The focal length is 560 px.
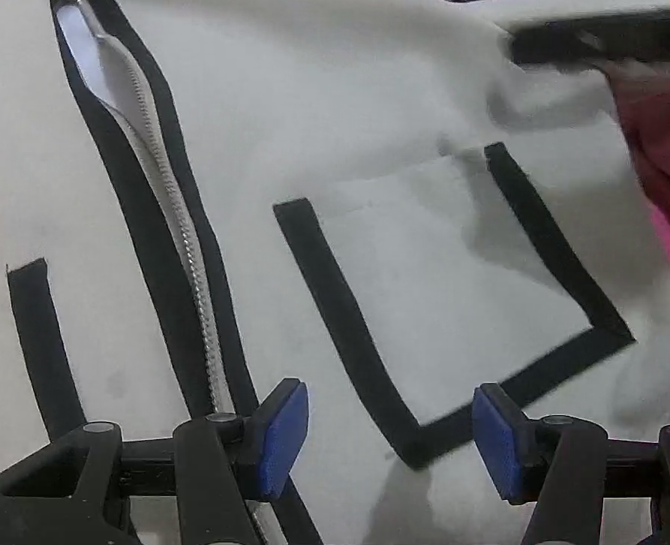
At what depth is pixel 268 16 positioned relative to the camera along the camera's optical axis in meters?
0.307

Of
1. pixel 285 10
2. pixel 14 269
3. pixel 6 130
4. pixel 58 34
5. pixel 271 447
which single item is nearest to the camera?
pixel 271 447

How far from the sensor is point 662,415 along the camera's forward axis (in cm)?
23.3

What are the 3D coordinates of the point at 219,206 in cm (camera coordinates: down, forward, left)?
(-2.6, 22.3, 4.7)

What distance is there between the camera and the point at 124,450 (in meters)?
0.096

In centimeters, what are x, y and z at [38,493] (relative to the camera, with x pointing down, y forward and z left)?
(3.8, 8.2, 5.2)

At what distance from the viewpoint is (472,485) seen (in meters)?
0.202

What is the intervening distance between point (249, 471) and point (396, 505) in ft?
0.348

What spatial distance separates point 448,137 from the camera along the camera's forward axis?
287 mm

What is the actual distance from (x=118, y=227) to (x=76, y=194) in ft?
0.080

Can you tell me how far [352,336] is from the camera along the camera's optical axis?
21.7 centimetres

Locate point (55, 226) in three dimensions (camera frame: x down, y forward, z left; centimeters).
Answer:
(-1.7, 19.5, 10.7)

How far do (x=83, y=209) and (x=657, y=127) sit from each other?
37.1 centimetres

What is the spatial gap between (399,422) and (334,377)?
0.098 ft

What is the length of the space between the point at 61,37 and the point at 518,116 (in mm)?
258

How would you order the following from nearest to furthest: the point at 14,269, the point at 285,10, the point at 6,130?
the point at 14,269
the point at 6,130
the point at 285,10

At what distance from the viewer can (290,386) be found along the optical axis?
0.450 ft

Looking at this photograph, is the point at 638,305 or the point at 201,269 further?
the point at 638,305

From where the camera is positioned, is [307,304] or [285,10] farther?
[285,10]

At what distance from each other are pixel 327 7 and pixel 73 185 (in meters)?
0.181

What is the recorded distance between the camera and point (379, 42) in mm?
301

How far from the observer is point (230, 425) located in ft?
0.351

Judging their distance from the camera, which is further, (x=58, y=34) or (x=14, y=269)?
(x=58, y=34)
